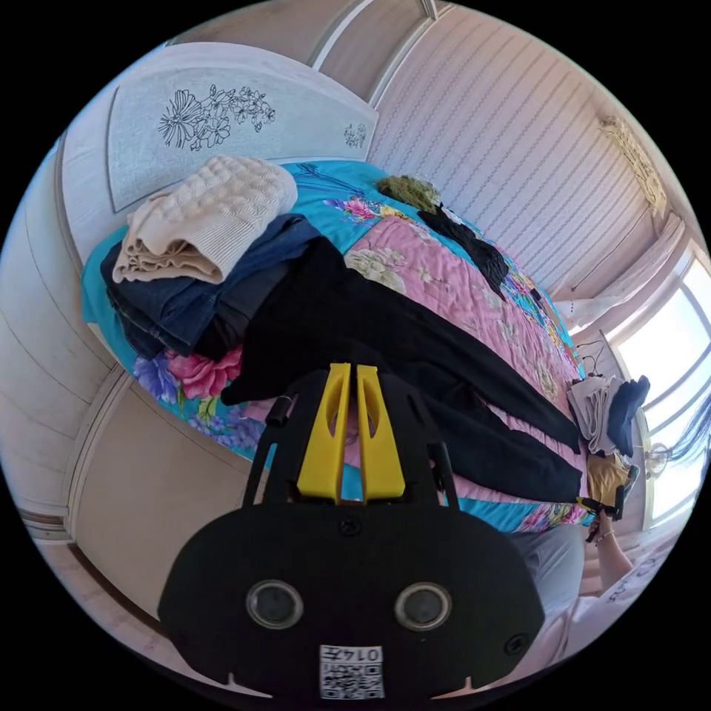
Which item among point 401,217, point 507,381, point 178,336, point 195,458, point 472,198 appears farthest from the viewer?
point 472,198

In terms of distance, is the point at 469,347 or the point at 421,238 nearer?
the point at 469,347

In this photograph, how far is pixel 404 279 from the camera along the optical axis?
1.856 feet

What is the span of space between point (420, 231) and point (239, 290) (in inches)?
34.27

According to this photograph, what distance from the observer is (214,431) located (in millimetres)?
294

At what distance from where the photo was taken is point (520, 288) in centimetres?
122.9

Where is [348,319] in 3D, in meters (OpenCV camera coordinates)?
(-0.017, -0.080, 0.377)

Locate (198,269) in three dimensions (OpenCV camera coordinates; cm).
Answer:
(-19.3, -11.4, 19.3)

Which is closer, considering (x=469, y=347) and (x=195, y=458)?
(x=469, y=347)

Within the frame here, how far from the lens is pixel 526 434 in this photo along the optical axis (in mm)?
453

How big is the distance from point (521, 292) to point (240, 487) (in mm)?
2068

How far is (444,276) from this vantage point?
67.5 cm

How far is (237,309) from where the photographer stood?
294mm

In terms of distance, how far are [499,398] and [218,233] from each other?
0.64 metres

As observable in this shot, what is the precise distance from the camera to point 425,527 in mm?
45

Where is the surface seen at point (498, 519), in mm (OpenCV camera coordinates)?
(362, 402, 373)

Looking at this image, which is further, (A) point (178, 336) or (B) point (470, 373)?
(B) point (470, 373)

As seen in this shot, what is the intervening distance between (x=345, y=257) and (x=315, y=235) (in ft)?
0.56

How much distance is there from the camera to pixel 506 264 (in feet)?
3.88

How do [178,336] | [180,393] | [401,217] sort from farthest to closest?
[401,217] → [180,393] → [178,336]

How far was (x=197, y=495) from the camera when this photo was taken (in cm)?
62.4

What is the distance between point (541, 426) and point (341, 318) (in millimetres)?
707

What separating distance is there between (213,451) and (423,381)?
0.91 meters
